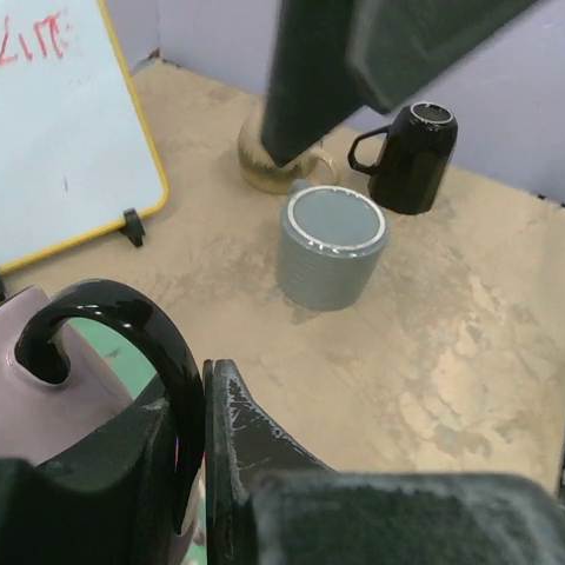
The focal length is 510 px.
- Do you think the black handle seen at (x=105, y=300) or the grey ribbed cup is closer to the camera?
- the black handle
- How wide is the grey ribbed cup where the fingers would close on it? A rough figure will do.
- roughly 9 centimetres
- Could you tell me how far apart the grey ribbed cup seen at (x=333, y=223) and the black handle seen at (x=105, y=300) really are? A rough figure will do.
- roughly 39 centimetres
- What's the range from the camera to the black mug seen at (x=406, y=171)? A rough figure will do.
- roughly 58 centimetres
